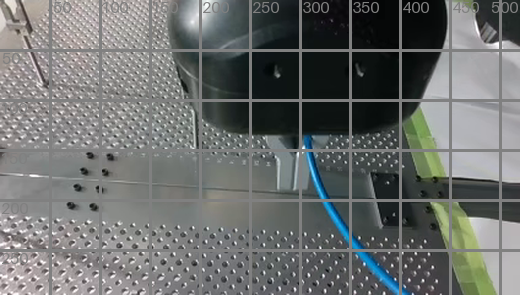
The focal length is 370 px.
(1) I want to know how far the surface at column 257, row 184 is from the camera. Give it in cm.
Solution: 58.1 cm
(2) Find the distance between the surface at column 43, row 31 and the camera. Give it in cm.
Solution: 75.8 cm
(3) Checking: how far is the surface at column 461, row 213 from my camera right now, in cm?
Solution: 59.2 cm
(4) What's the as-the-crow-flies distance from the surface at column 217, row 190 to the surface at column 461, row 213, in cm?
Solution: 38.6 cm
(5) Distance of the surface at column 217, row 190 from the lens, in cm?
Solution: 56.6 cm
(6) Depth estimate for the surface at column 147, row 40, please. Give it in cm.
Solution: 78.1 cm
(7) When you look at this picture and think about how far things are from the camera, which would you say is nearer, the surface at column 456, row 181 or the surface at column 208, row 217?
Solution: the surface at column 208, row 217
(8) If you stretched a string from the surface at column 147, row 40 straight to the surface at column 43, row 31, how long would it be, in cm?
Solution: 20.6 cm
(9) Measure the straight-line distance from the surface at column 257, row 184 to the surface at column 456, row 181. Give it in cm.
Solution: 34.2 cm
